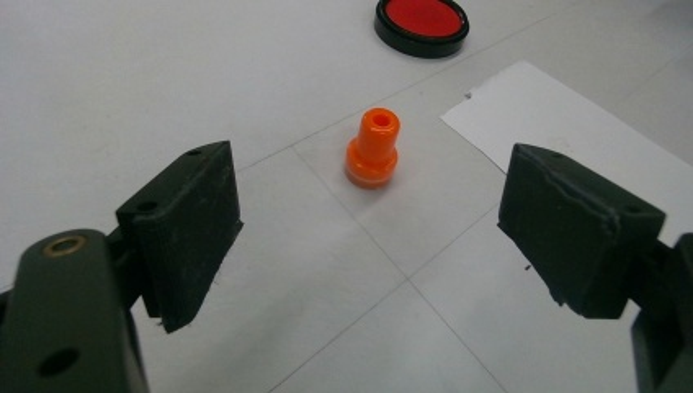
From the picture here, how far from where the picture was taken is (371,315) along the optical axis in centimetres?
14.5

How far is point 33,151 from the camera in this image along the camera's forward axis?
0.168 meters

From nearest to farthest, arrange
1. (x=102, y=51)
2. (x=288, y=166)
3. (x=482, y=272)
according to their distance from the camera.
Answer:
1. (x=482, y=272)
2. (x=288, y=166)
3. (x=102, y=51)

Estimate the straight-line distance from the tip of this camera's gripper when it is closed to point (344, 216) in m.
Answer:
0.064

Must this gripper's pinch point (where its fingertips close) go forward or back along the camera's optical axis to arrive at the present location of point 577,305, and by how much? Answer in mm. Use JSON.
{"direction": "back", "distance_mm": 31}

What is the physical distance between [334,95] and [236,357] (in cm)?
15.1

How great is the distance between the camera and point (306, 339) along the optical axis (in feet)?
0.449

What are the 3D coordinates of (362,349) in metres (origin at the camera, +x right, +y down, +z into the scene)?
(0.006, 0.059, 0.137)

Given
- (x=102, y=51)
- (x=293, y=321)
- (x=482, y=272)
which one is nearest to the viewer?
(x=293, y=321)

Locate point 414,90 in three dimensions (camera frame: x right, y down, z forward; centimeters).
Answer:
(4.3, -6.8, 22.7)

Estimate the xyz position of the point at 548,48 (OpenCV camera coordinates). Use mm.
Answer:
(156, -115, 272)

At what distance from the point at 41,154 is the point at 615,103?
34.3 centimetres

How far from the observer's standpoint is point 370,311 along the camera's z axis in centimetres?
14.6

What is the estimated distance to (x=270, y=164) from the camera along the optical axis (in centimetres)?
18.1

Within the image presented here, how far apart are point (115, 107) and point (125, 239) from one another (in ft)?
0.504

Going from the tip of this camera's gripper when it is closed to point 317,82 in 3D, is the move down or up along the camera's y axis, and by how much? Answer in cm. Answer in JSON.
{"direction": "up", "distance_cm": 6.6}

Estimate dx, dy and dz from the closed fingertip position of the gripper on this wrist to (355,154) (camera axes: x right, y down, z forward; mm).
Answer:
(0, -16, 64)

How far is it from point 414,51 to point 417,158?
0.092 meters

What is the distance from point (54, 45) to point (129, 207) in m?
0.212

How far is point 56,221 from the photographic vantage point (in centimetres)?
15.0

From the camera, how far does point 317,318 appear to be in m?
0.142

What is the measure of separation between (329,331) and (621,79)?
0.281m

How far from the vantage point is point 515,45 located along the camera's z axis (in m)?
0.269

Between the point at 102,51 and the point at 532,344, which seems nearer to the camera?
the point at 532,344

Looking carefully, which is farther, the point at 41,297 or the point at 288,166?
the point at 288,166

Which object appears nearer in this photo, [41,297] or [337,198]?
[41,297]

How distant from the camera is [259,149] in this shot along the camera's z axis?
185 mm
